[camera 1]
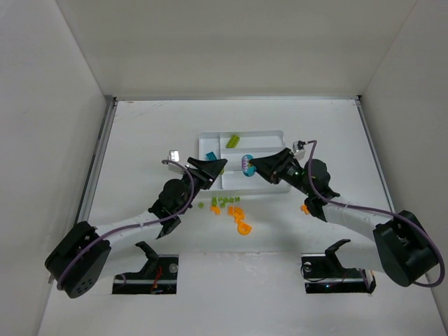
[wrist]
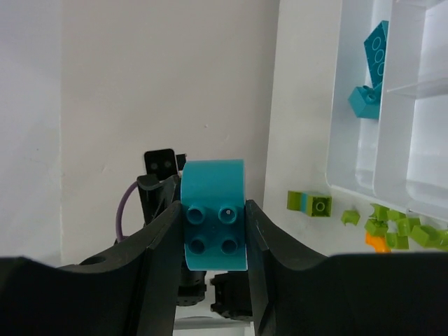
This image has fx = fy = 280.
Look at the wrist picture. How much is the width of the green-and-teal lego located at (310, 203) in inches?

1.3 inches

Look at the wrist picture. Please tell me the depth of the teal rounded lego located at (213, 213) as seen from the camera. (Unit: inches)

5.4 inches

